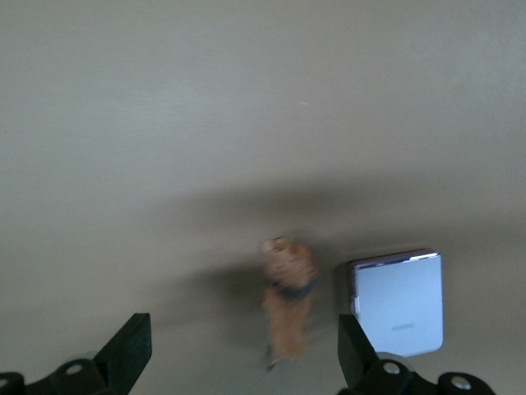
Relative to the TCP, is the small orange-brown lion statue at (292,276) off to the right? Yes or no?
yes

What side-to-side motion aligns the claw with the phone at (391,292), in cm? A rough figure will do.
11 cm to the right or so.

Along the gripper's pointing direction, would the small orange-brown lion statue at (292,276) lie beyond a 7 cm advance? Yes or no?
no

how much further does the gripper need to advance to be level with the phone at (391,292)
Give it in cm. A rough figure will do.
About 9 cm.

